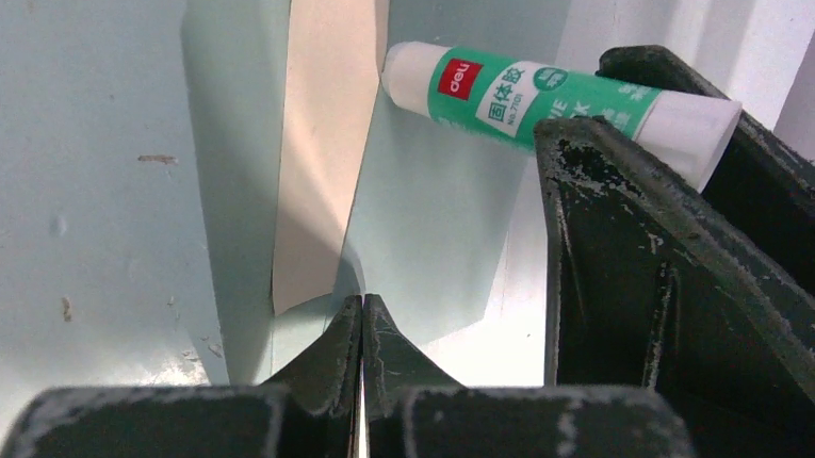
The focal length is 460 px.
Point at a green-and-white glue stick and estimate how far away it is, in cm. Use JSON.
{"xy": [484, 93], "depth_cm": 10.8}
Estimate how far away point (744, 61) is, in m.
0.32
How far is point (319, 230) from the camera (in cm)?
13.3
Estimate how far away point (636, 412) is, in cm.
3.3
